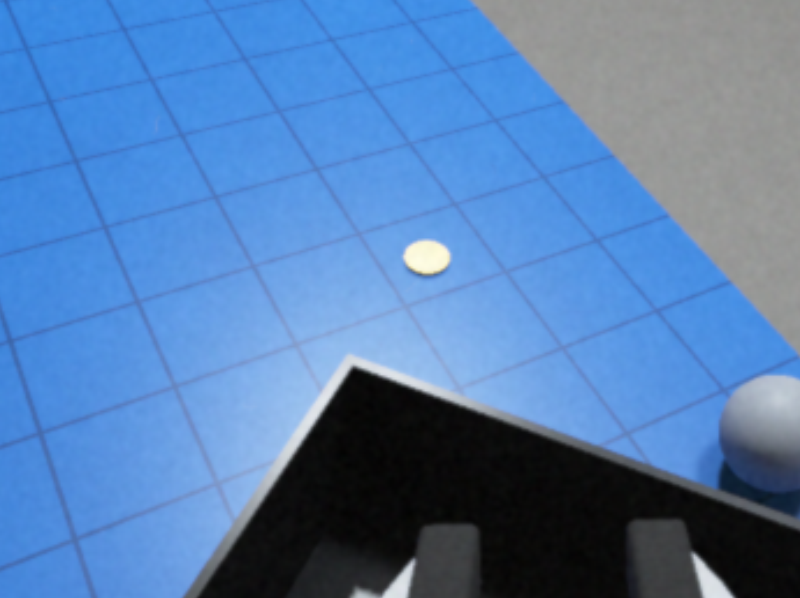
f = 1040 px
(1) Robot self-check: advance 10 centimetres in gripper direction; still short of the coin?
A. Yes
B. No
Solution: A
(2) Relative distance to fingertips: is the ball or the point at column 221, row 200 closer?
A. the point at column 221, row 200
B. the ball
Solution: B
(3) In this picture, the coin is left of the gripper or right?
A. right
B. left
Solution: B
